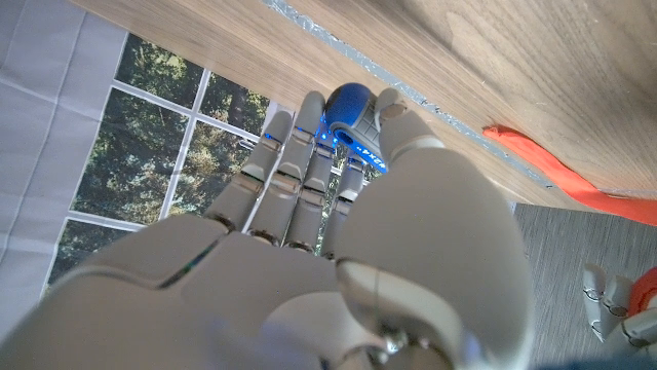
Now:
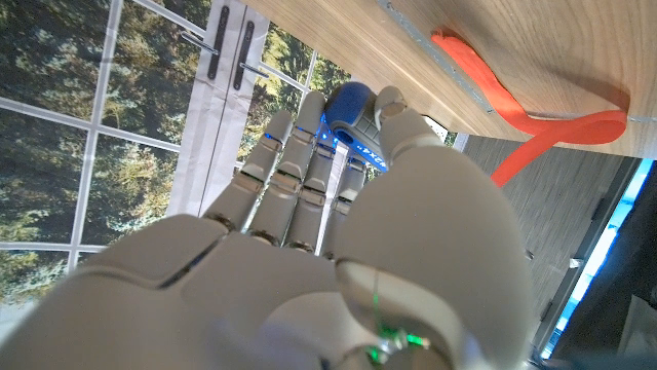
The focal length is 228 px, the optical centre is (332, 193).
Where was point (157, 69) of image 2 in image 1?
[217, 174]
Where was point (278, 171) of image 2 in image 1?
moved
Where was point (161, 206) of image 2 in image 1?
hidden
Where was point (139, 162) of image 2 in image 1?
hidden
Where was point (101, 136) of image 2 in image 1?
hidden
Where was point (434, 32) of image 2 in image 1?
[487, 128]
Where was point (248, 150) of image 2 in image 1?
hidden
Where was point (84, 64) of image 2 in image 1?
[158, 177]
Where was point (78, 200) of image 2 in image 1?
hidden
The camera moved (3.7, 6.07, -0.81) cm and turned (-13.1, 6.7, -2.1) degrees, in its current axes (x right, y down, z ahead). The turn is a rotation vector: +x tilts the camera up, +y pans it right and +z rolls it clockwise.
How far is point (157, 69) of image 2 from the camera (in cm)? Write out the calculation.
In image 1: (217, 174)
Lens distortion: small, but non-square pixels can throw off triangulation
Depth by eye: about 38.8 cm
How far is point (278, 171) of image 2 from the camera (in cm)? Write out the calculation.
In image 1: it moved, so can't triangulate
Depth by eye: about 12.3 cm
